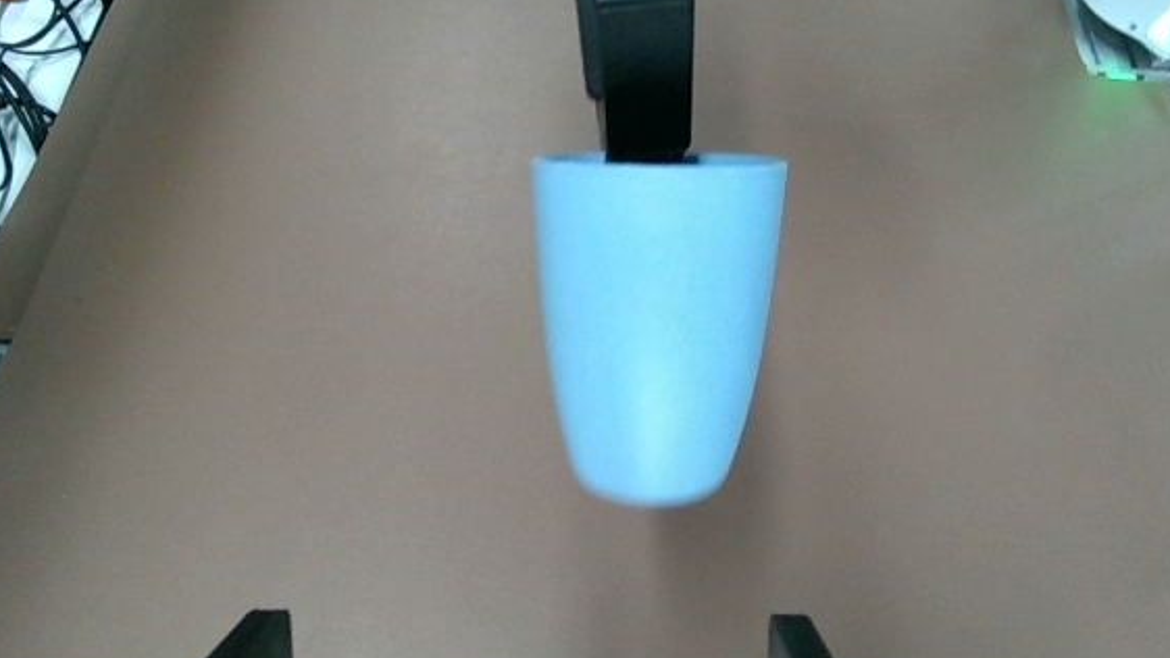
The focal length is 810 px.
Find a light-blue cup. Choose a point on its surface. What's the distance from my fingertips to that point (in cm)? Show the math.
Where the fingertips would meet: at (534, 628), depth ≈ 16.4 cm
Light-blue cup: at (654, 252), depth ≈ 27.7 cm
Ahead = object depth - fingertip depth = 27.7 - 16.4 = 11.3 cm
Right of the fingertips ≈ 3.4 cm
Down from the fingertips ≈ -8.6 cm
Distance = √(ahead² + right² + down²) = √(11.3² + 3.4² + (-8.6)²) = 14.6 cm
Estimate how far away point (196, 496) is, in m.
0.538
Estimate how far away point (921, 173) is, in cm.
70.7
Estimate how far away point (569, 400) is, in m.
0.313
